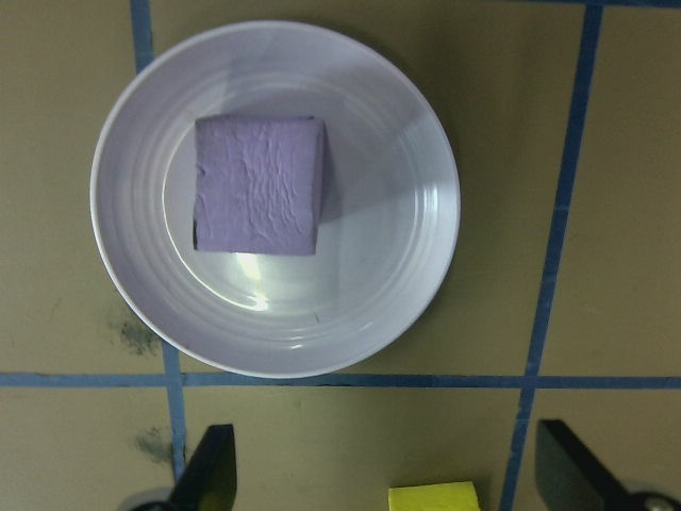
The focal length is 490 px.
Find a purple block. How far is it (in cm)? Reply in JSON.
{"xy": [258, 183], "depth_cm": 22.1}
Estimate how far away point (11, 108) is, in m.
0.27
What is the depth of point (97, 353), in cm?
31.8
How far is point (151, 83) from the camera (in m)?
0.24
